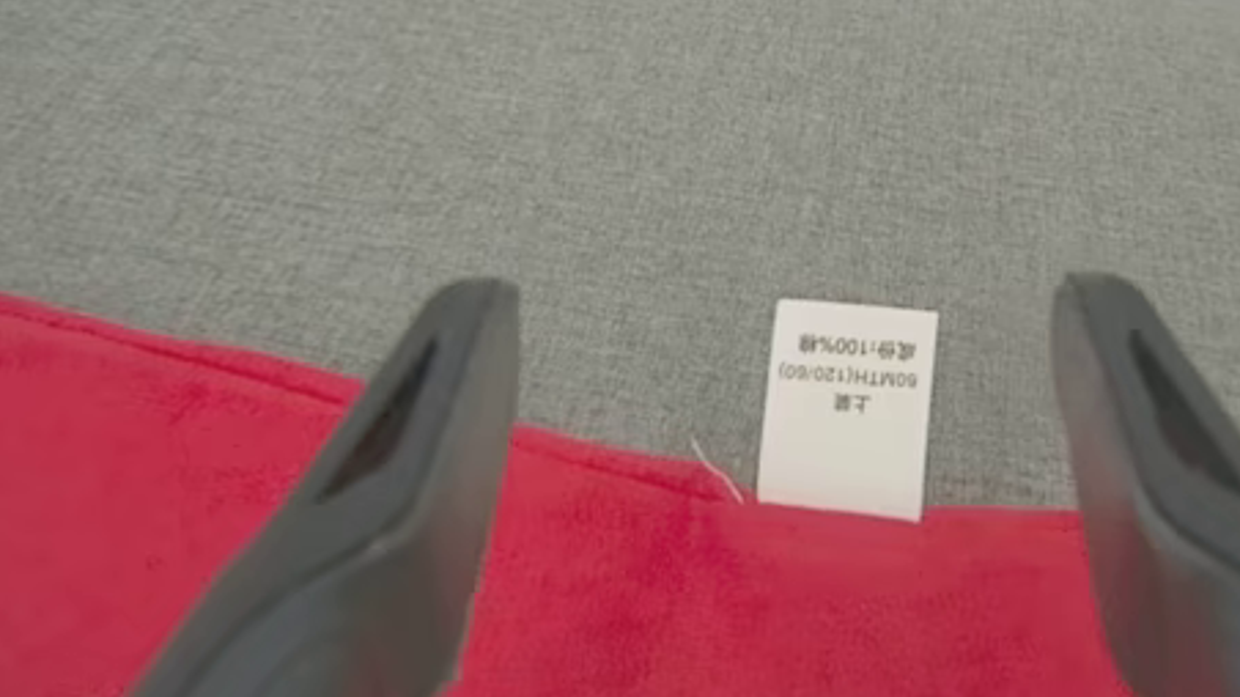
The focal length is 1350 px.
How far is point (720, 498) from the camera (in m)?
0.214
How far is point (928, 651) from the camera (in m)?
0.195
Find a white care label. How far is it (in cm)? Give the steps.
Pixel: (857, 349)
Opposite edges: (837, 509), (855, 306)
Span in the image = sqrt((855 - 837)^2 + (509 - 306)^2) = 204 px
True span ≈ 3.1 cm
Depth = focal length * true span / span in the image = 1350 * 3.1 / 204 = 20.5 cm
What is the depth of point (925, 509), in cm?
21.0
